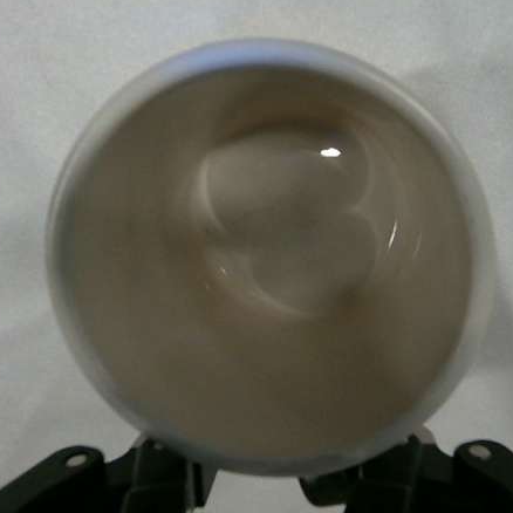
> Looking at the cup, how wide is it, in centimeters? No need to be exact.
About 16 cm.
> Distance of the cup from the lens, in centimeters? No need to be exact.
About 18 cm.
